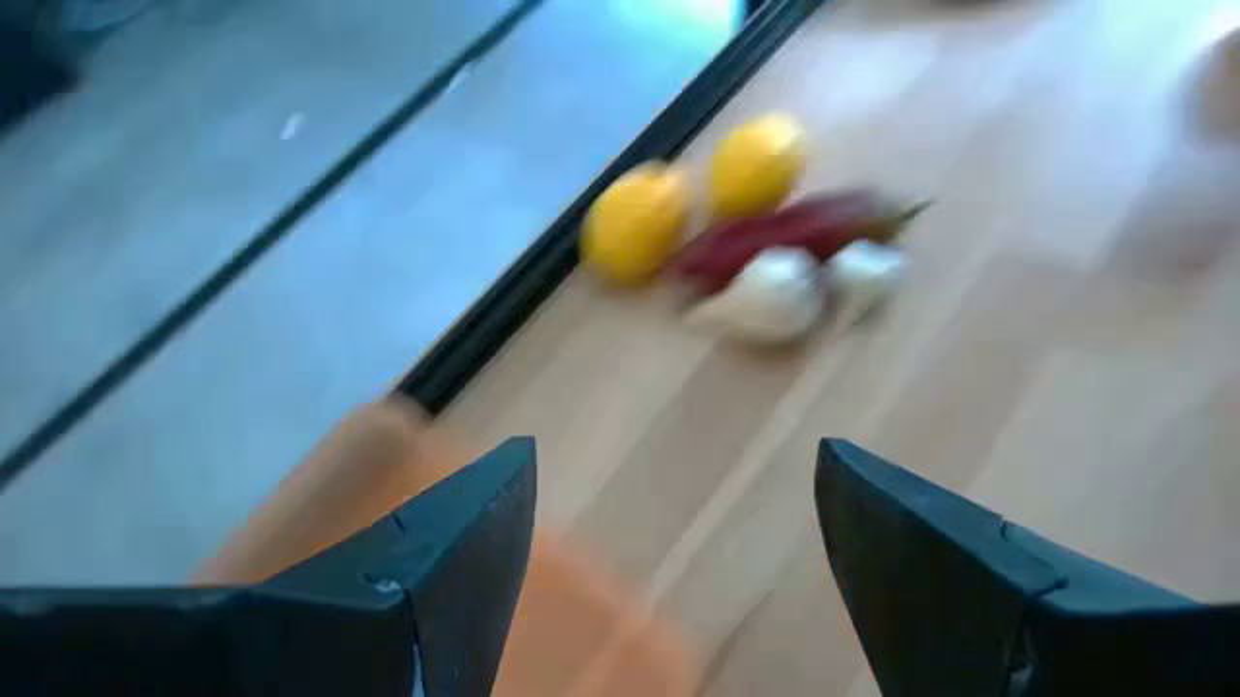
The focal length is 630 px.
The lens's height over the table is 30.8cm.
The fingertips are 20.2cm off the table.
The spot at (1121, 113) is 0.0cm above the table.
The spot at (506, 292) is 1.6cm above the table.
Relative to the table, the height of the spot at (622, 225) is 3.9cm.
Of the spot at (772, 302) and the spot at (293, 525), the spot at (293, 525) is higher.
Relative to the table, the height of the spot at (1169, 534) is 0.0cm.
